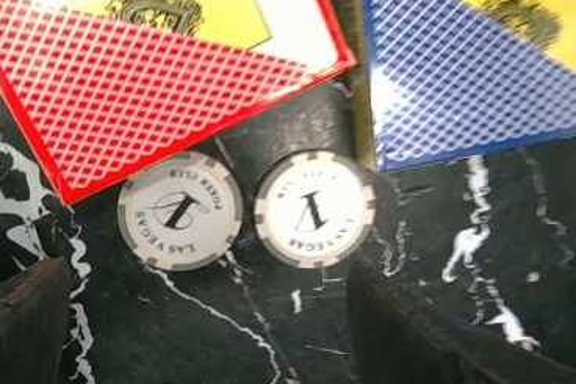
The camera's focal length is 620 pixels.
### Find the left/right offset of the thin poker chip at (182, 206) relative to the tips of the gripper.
Left 0.3 in.

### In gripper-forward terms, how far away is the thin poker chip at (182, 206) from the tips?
1.7 in.

